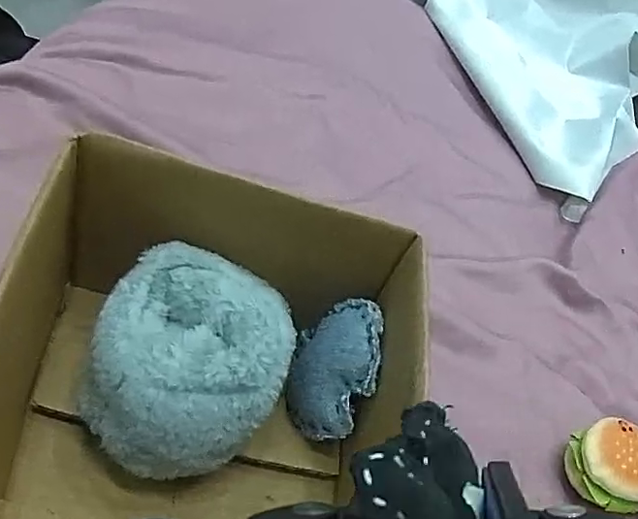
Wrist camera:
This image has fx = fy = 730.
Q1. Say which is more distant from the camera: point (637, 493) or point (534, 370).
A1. In this photo, of point (637, 493) and point (534, 370), the more distant one is point (534, 370).

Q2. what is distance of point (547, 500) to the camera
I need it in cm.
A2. From where the picture was taken, point (547, 500) is about 33.7 cm away.

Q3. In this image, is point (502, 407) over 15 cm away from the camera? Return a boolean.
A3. True

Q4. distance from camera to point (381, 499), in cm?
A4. The estimated depth of point (381, 499) from the camera is 11.8 cm.

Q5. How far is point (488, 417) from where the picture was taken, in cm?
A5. Seen from the camera, point (488, 417) lies at a depth of 36.1 cm.

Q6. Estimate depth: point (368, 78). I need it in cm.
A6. In camera coordinates, point (368, 78) has a depth of 53.1 cm.

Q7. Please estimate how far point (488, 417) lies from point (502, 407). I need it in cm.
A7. The actual distance between point (488, 417) and point (502, 407) is close to 1.2 cm.

